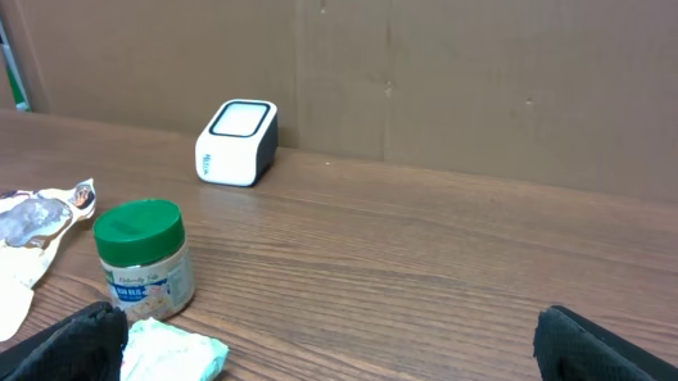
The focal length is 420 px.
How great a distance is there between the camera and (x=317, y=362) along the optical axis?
315 millimetres

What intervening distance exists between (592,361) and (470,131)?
54.7 centimetres

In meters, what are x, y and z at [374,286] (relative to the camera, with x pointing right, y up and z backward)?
(0.033, -0.089, -0.391)

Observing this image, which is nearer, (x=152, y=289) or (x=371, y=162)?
(x=152, y=289)

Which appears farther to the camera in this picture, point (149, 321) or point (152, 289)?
point (152, 289)

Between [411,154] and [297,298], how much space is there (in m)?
0.34

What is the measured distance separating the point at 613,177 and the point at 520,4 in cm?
26.0

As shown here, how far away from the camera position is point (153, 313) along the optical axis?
34.0 centimetres

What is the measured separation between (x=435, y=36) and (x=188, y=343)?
1.546 ft

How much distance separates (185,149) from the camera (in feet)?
2.29

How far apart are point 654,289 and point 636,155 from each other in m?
0.22

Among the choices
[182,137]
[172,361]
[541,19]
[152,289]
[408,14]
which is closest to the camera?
[172,361]

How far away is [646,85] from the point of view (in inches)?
19.34

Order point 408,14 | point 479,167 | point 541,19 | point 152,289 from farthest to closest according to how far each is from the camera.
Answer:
point 479,167
point 408,14
point 541,19
point 152,289

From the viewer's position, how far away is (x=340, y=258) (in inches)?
16.90

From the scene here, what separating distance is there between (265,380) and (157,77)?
0.65 metres

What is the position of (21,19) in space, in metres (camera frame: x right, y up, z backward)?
(-0.665, 0.358, -0.850)

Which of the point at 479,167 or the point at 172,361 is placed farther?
the point at 479,167

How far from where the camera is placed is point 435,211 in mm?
517

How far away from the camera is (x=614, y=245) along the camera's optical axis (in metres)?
0.45

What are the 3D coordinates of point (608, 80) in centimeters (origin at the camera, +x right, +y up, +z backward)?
(33.2, 13.6, -50.4)

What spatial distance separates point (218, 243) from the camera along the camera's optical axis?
452mm

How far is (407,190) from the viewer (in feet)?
1.86
